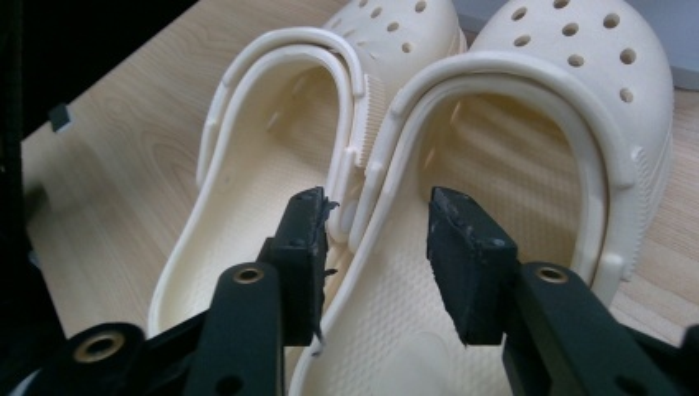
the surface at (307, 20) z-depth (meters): 0.35
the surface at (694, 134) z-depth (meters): 0.18
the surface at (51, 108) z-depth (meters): 0.42
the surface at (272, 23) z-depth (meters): 0.36
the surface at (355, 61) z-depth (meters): 0.15
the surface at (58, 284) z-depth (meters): 0.26
